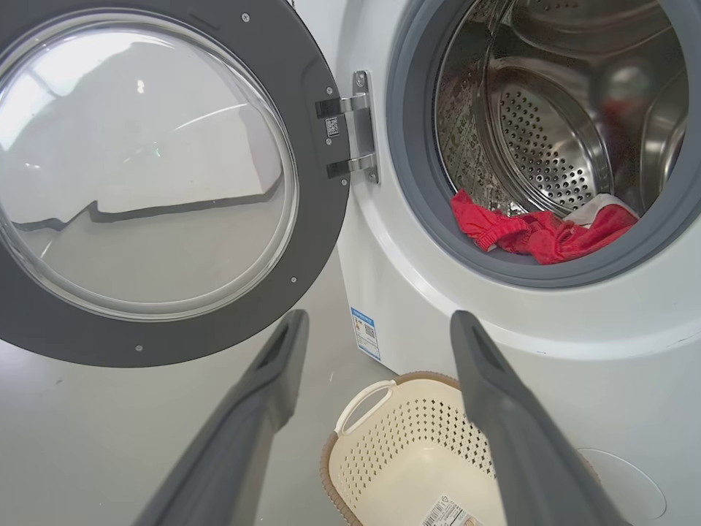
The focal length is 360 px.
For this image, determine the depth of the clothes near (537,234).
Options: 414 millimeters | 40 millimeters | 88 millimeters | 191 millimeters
414 millimeters

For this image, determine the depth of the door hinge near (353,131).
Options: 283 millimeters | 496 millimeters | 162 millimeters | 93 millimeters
496 millimeters

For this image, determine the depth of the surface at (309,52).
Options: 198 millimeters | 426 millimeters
426 millimeters

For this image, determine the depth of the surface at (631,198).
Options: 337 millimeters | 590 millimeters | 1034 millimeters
590 millimeters

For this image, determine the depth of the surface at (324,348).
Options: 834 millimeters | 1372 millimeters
834 millimeters

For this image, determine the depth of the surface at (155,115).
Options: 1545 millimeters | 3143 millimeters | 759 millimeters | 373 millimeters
373 millimeters

